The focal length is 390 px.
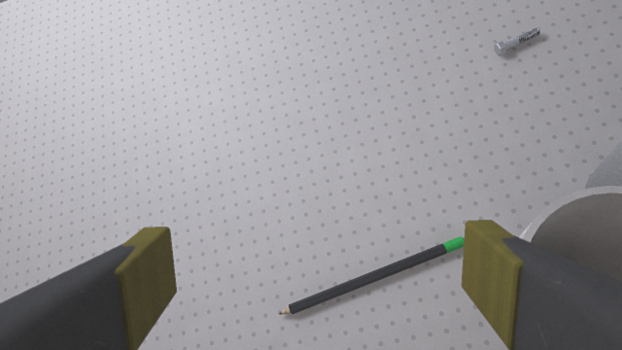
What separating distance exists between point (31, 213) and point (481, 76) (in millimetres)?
403

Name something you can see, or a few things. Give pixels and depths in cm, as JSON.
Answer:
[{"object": "bolt", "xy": [515, 41], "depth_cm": 28.9}, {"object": "pencil", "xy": [374, 276], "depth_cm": 26.2}]

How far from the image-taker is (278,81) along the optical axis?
13.13 inches

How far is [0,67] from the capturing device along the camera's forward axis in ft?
1.36

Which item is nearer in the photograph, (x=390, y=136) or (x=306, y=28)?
(x=390, y=136)

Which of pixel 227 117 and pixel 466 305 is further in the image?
pixel 227 117

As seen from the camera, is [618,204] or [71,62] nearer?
[618,204]

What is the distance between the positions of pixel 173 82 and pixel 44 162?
14.5 centimetres

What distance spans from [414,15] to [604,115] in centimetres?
15.9

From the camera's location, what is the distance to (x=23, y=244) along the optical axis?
0.34m

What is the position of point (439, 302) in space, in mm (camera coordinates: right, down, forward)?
(85, 85, 255)

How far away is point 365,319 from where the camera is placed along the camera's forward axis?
0.26 m

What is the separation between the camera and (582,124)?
0.27 m

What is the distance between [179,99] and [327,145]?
14.7 cm

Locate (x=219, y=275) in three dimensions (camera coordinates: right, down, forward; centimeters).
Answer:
(-7.0, 7.7, 29.4)

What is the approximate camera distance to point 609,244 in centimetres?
19.5

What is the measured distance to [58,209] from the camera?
0.34 meters

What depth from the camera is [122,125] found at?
0.36 metres
